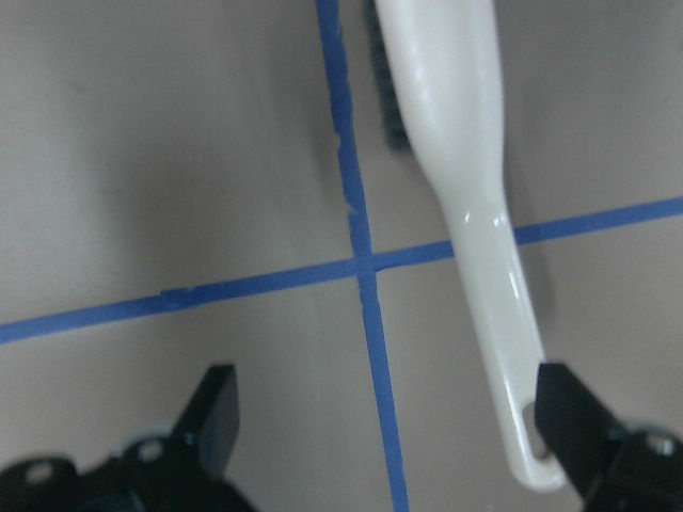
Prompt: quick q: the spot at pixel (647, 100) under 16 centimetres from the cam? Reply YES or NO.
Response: NO

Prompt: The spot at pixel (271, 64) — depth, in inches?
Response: About 8.5 inches from the camera.

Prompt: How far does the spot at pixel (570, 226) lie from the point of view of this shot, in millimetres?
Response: Somewhere near 260 millimetres.

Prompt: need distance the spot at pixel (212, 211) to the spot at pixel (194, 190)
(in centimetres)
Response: They're about 1.3 centimetres apart.

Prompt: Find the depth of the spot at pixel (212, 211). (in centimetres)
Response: Its depth is about 23.6 centimetres.

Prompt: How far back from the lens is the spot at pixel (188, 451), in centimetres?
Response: 10.0 centimetres or so.

